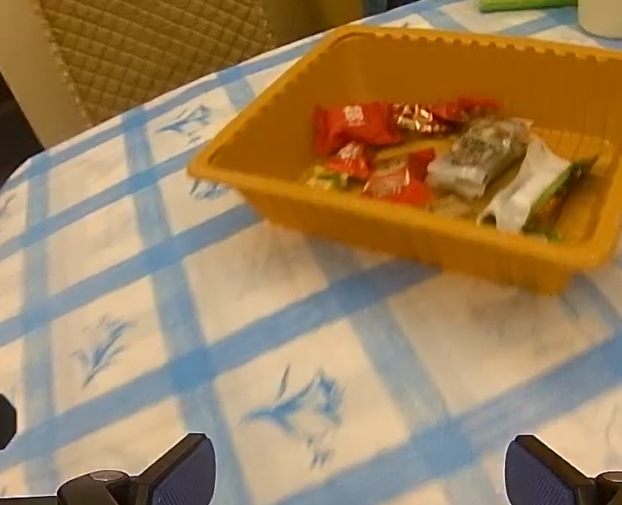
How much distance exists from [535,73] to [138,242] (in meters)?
0.334

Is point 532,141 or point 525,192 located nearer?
point 525,192

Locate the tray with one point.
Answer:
(411, 237)

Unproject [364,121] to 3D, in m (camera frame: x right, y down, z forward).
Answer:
(0.041, -0.102, 0.477)

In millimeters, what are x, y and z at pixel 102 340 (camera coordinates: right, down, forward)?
(-147, 60, 418)

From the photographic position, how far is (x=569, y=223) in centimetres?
37.6

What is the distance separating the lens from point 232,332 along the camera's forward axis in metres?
0.391

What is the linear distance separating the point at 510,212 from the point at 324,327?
0.132m

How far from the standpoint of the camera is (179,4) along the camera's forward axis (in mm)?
1158

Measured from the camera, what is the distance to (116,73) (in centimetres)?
119.0

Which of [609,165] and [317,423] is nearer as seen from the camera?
[317,423]

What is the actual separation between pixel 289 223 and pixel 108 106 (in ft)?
3.050

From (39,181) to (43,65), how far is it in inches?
35.11

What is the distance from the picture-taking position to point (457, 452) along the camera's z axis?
11.56 inches

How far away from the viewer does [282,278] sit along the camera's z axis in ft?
1.355

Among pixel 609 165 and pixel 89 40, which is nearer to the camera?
pixel 609 165

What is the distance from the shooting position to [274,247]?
0.435m

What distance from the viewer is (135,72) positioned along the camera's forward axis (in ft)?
3.942
